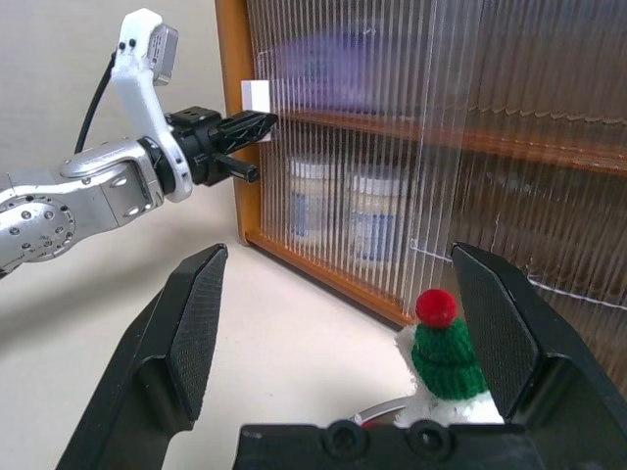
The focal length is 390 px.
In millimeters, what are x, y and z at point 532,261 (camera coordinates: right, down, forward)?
(131, 16, 225)

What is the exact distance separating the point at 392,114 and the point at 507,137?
78 mm

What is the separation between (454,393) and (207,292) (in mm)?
98

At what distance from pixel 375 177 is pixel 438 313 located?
0.549ft

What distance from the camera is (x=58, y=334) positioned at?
0.32 m

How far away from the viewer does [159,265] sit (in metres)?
0.42

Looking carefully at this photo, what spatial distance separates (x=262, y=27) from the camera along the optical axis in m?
0.33

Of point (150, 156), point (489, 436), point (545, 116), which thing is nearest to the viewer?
point (489, 436)

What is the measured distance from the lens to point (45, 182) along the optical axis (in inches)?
9.84

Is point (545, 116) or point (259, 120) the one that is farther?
point (259, 120)

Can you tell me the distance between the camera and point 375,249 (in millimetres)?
306

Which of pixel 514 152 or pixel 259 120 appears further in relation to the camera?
pixel 259 120

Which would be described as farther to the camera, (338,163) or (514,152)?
(338,163)

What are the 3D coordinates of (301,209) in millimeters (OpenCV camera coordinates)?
(-7, -24, 369)

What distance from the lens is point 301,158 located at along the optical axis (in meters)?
0.35

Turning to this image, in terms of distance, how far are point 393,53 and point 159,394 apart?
24.4 cm

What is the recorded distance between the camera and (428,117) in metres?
0.24

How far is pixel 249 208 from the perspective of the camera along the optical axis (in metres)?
0.42

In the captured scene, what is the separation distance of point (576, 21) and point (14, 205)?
1.063ft

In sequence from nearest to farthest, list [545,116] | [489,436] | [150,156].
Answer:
1. [489,436]
2. [545,116]
3. [150,156]

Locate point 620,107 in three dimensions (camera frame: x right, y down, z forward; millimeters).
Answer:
(142, -58, 174)

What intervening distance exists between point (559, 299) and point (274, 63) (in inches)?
11.02

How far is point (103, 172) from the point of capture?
265mm
